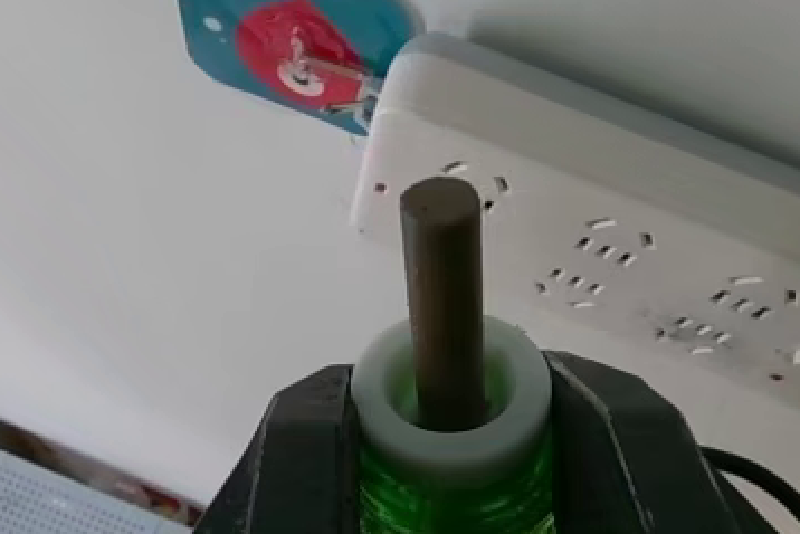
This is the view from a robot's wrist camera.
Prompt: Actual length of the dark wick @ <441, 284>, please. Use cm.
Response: around 2.5cm

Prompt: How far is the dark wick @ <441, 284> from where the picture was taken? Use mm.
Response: About 80mm from the camera.

